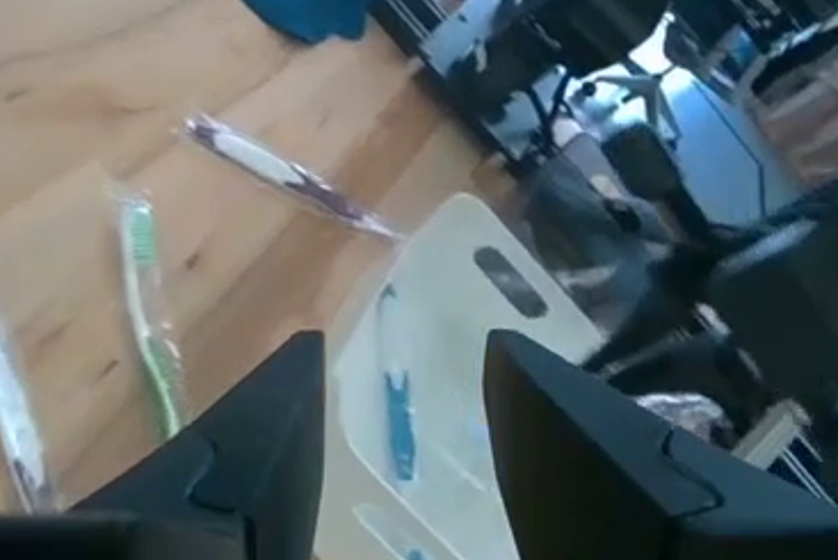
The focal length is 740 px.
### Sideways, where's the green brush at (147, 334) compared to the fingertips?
left 4.1 inches

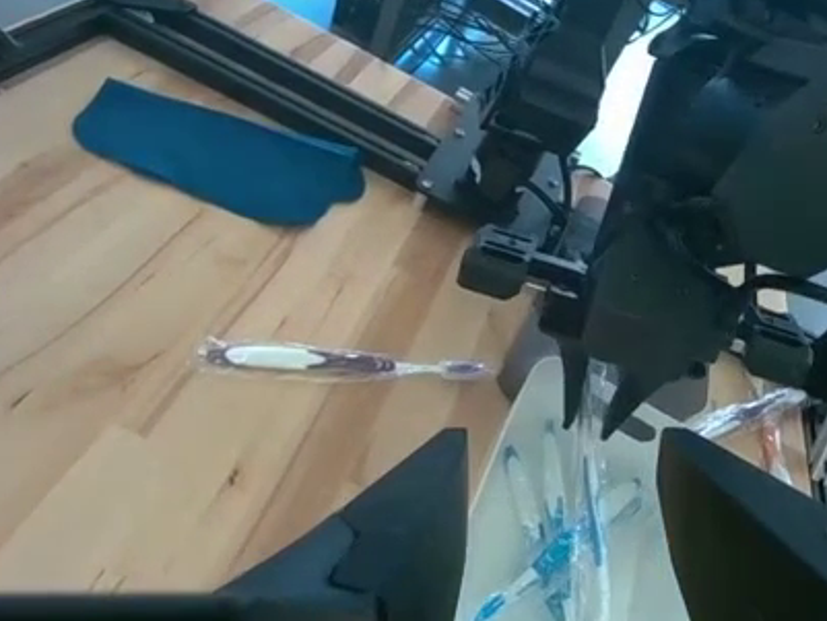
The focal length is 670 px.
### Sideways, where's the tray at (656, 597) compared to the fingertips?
right 3.2 inches

